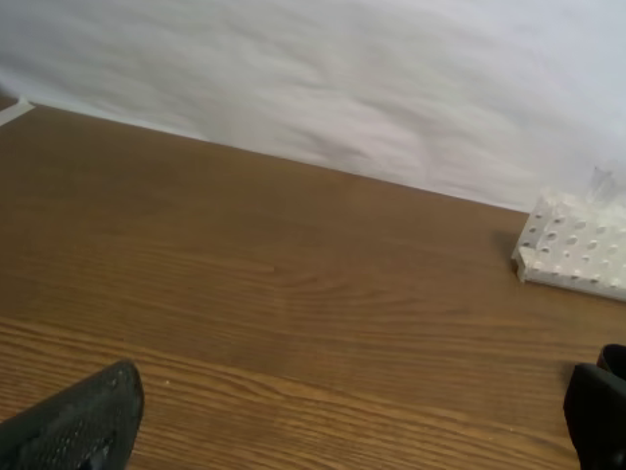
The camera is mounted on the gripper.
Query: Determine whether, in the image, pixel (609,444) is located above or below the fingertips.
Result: below
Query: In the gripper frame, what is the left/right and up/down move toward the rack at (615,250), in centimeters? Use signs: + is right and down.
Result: (25.0, 14.3)
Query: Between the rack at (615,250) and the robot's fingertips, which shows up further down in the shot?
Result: the robot's fingertips
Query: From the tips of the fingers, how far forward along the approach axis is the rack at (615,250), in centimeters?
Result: 33.2
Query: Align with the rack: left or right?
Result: right
